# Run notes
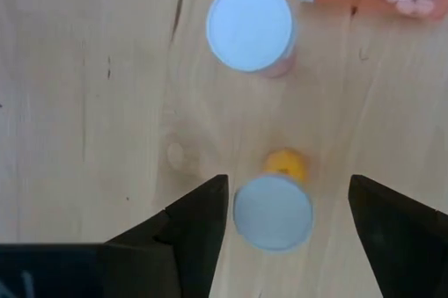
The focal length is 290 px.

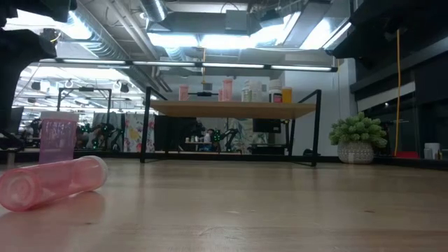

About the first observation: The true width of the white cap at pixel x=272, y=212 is 3.4 cm.
